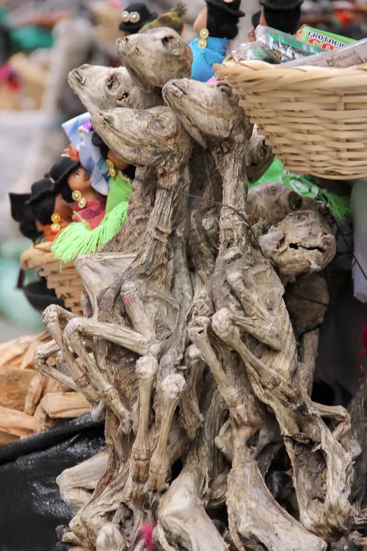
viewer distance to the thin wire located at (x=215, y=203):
114 cm.
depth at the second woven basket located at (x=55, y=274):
141 cm.
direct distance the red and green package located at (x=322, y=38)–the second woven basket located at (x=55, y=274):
44 cm.
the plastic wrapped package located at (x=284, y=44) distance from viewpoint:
112 cm.
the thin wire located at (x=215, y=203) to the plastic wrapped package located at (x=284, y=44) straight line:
15 cm.
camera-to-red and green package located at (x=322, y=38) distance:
114 cm.
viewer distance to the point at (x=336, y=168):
103 cm.
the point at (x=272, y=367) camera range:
106 cm.
